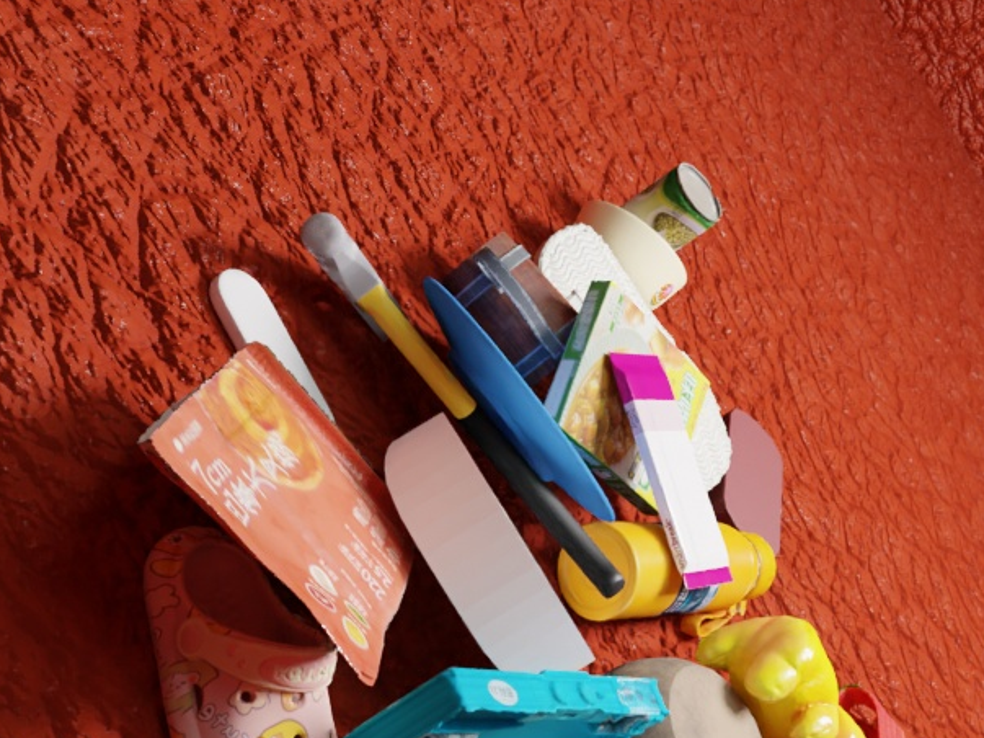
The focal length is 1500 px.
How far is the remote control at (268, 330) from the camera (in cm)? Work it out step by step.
Opposite edges: (245, 272), (330, 419)
True span across the view ≈ 11.4 cm
Span in pixels = √((330 - 245)² + (419 - 272)²) = 170 px
Distance from the camera = focal length · true span / span in pixels = 1500 · 11.4 / 170 = 100.6 cm
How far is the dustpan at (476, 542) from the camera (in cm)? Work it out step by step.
Opposite edges: (404, 434), (550, 670)
True span across the view ≈ 18.5 cm
Span in pixels = √((550 - 404)² + (670 - 434)²) = 278 px
Distance from the camera = focal length · true span / span in pixels = 1500 · 18.5 / 278 = 99.8 cm
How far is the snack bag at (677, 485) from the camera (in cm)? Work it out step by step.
Opposite edges: (634, 353), (710, 586)
True span across the view ≈ 19.3 cm
Span in pixels = √((710 - 634)² + (586 - 353)²) = 245 px
Distance from the camera = focal length · true span / span in pixels = 1500 · 19.3 / 245 = 118.2 cm
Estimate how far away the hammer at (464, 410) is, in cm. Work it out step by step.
Opposite edges: (309, 216), (612, 596)
True span across the view ≈ 33.9 cm
Span in pixels = √((612 - 309)² + (596 - 216)²) = 486 px
Distance from the camera = focal length · true span / span in pixels = 1500 · 33.9 / 486 = 104.6 cm
